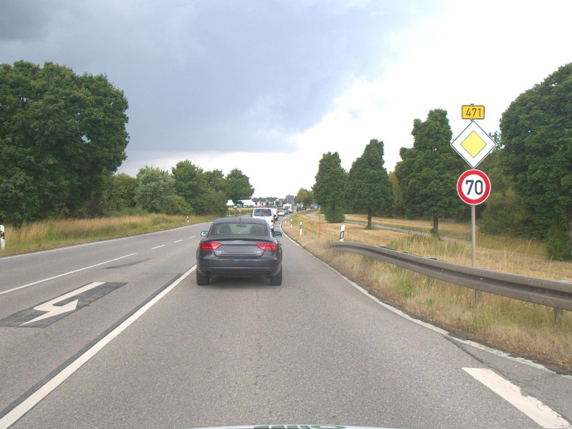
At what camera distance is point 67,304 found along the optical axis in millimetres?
9383

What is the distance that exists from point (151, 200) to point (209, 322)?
69.2 metres

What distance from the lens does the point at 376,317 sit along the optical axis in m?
8.64

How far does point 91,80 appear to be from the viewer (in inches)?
1399

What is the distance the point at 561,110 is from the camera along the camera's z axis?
3000 cm

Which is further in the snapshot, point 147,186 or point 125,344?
point 147,186

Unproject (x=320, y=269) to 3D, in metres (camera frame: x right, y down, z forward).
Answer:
(0.92, 1.43, 15.71)

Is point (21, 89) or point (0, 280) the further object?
point (21, 89)

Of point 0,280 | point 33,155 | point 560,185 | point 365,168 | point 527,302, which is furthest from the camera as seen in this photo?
point 365,168

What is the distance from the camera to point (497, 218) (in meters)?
58.2

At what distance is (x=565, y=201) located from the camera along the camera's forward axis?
29289 millimetres

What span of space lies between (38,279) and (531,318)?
403 inches

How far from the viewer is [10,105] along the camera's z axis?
3290 centimetres

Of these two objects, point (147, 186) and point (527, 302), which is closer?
point (527, 302)

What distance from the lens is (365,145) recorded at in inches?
2740

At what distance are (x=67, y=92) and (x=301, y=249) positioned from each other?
17.5 metres

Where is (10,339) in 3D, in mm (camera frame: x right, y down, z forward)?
(-3317, 1434, 6863)

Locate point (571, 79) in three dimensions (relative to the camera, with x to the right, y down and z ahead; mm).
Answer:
(14095, -6357, 28900)

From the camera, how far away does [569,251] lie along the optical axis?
30.6 meters

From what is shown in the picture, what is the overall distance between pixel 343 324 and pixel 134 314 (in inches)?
125

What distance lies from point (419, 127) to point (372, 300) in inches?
1626

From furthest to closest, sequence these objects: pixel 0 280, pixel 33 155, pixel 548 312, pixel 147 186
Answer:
pixel 147 186
pixel 33 155
pixel 0 280
pixel 548 312

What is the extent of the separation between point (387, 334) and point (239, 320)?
7.13 feet
